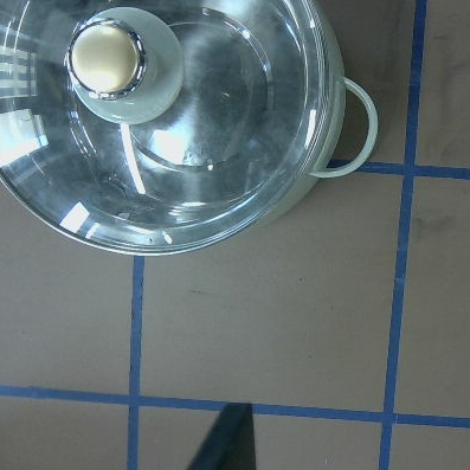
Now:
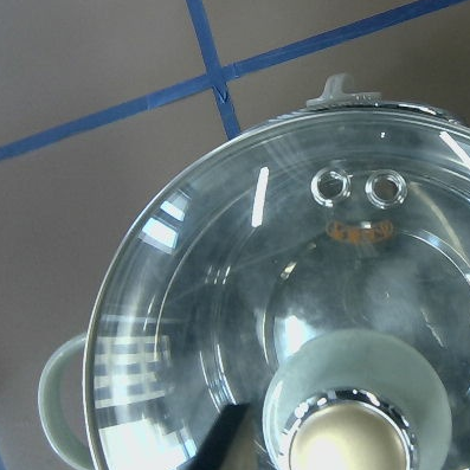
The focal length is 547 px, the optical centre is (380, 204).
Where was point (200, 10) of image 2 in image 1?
out of view
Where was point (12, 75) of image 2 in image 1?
out of view
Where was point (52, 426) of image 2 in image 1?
out of view
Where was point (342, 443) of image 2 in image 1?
[106, 47]
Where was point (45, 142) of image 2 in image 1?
out of view
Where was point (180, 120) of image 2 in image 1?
out of view
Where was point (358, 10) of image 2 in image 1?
out of view
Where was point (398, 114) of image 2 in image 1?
out of view
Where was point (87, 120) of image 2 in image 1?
out of view
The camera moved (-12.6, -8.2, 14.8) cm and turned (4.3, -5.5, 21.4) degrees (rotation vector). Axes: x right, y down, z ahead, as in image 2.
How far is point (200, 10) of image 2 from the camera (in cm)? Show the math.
Match in image 1: out of view, so can't triangulate
Depth ≈ 36.5 cm
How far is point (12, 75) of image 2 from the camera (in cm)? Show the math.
Match in image 1: out of view, so can't triangulate
Depth ≈ 37.5 cm
